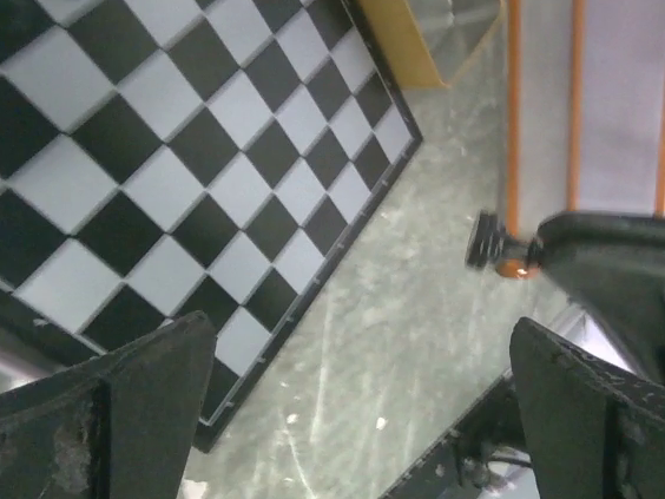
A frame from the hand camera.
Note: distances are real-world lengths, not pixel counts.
Pixel column 545, row 81 and pixel column 57, row 467 sit about 61.7 cm from each other.
Looking at pixel column 626, row 18 and pixel column 57, row 467, the camera sits closer to pixel column 57, row 467.
Going straight from pixel column 591, row 388 to pixel column 35, row 375 covers 23.5 cm.
Pixel column 482, row 89 has a depth from the camera of 49.8 cm.
Of pixel column 591, row 388 and pixel column 239, row 21, the one nearer the lens is pixel column 591, row 388.
Seen from the camera, pixel column 35, row 375 lies at a depth of 23.7 cm.
Pixel column 626, row 18 and pixel column 482, row 89 sit about 23.4 cm from each other.
The camera is separated from pixel column 545, row 81 by 57.5 cm.
